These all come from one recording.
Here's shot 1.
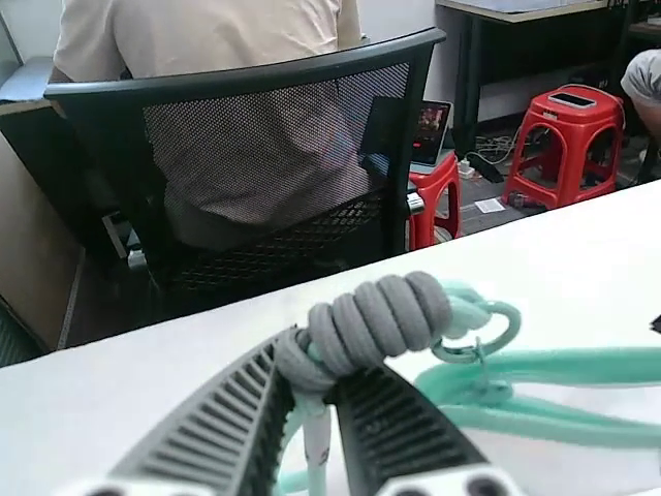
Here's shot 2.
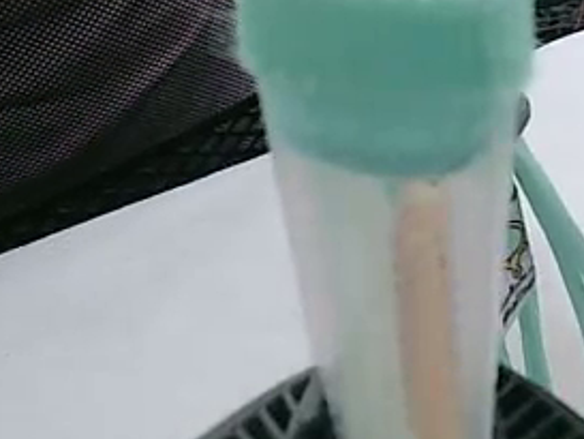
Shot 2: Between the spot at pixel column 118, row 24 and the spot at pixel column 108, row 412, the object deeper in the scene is the spot at pixel column 118, row 24.
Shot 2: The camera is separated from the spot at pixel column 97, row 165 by 2.6 ft.
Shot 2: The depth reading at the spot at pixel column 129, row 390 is 1.4 ft.
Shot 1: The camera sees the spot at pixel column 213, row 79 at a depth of 2.0 ft.
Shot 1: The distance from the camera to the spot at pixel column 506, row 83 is 8.2 ft.
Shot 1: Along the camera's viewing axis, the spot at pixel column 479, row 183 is 7.7 ft out.
